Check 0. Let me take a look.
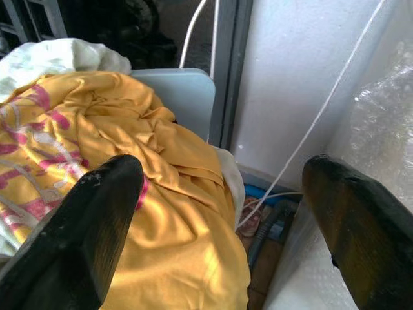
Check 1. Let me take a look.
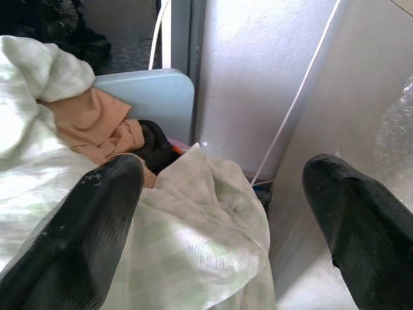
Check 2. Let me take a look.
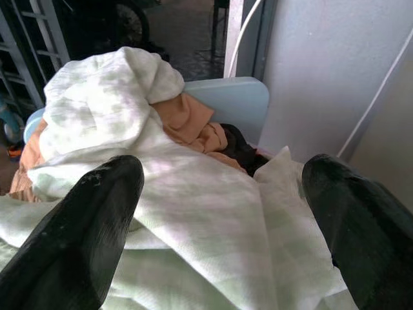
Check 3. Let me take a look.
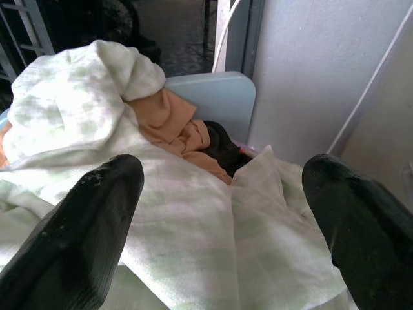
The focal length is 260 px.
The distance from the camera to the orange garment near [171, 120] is 13.3 inches.
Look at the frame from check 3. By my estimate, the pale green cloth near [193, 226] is 5.1 inches from the camera.
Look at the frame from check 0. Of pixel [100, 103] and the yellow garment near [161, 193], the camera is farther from pixel [100, 103].
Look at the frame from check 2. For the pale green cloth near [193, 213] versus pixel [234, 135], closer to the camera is the pale green cloth near [193, 213].
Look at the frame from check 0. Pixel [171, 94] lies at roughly 18.1 inches from the camera.
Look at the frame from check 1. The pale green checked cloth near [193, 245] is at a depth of 5.8 inches.
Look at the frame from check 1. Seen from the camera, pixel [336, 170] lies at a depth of 3.3 inches.
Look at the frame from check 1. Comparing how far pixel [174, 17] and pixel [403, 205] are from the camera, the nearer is pixel [403, 205].
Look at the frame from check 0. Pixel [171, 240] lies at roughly 8.4 inches from the camera.
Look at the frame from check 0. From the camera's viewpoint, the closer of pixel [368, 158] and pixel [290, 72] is pixel [368, 158].
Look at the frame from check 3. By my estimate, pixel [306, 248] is 5.6 inches from the camera.
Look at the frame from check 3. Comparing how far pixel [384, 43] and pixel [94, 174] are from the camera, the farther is pixel [384, 43].
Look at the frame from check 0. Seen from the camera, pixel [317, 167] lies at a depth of 3.8 inches.
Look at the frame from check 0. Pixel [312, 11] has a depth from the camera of 25.9 inches.
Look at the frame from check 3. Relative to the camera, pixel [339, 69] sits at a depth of 27.6 inches.
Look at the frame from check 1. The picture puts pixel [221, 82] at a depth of 31.2 inches.
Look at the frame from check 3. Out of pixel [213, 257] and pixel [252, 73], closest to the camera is pixel [213, 257].
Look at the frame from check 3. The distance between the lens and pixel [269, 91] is 31.0 inches.
